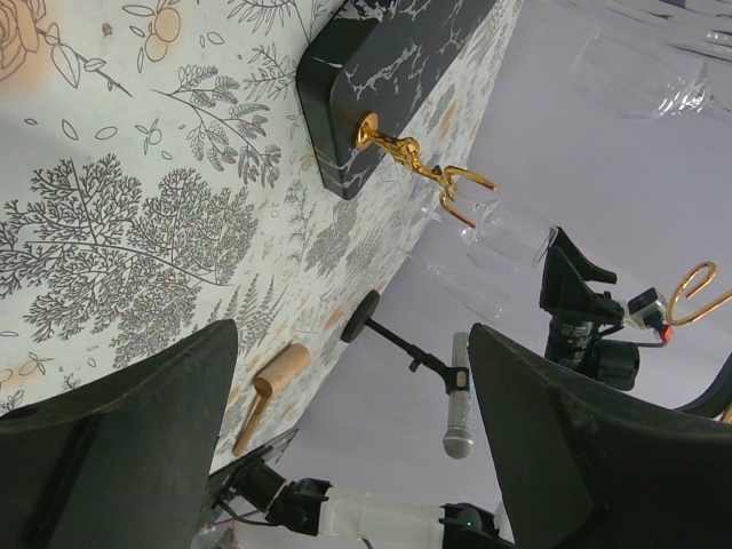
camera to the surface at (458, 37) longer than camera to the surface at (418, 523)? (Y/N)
N

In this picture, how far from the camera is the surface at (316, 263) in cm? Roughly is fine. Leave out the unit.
41

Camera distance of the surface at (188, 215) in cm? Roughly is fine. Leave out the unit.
20

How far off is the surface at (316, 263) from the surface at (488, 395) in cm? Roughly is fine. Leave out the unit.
30

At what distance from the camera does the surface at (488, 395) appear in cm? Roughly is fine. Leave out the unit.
13

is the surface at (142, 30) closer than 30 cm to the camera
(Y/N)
Y

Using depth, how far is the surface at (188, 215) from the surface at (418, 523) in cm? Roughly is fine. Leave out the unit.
65

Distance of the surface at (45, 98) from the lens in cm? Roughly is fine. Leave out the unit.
11

